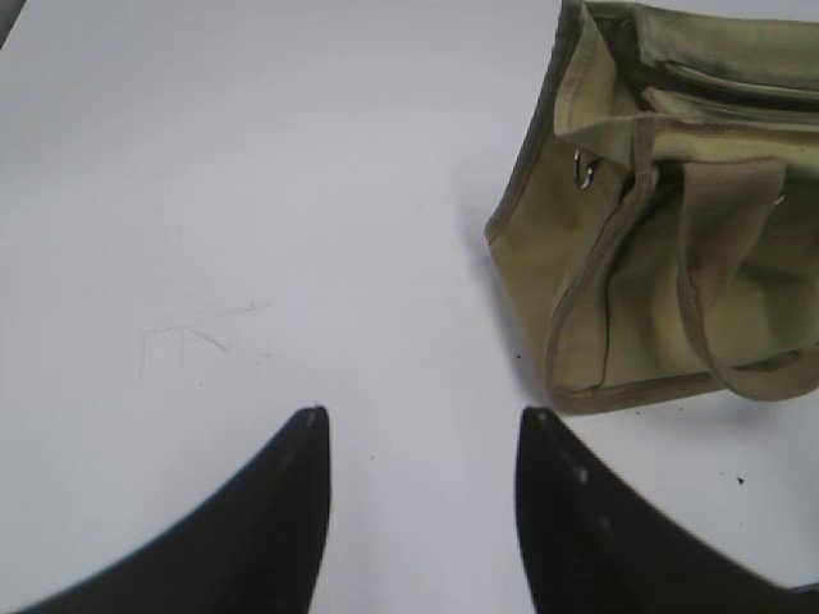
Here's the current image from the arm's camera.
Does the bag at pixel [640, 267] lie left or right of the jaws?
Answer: right
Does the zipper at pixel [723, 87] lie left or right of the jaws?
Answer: right
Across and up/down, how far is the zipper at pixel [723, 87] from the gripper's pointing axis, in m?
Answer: 0.147 metres right / 0.055 metres up
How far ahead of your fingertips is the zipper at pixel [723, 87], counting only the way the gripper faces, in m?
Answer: 0.222 metres
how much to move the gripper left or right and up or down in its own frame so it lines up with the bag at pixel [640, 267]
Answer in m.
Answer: 0.122 metres right / 0.039 metres down
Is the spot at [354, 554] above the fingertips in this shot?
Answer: no
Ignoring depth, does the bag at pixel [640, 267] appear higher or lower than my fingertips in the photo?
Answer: higher
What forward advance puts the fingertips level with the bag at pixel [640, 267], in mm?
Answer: 227 millimetres
